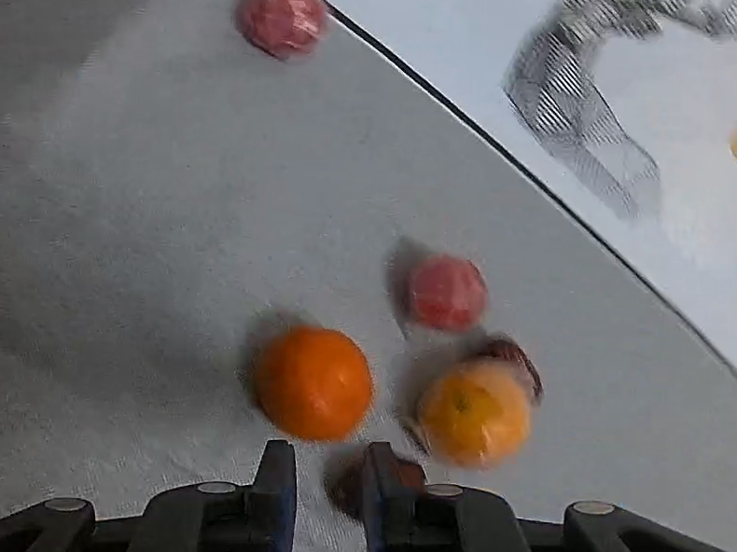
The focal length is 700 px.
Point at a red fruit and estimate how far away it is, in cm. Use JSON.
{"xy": [444, 291], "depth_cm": 25.8}
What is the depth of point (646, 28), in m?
0.366
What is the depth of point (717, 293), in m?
0.397
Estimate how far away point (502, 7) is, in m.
0.353
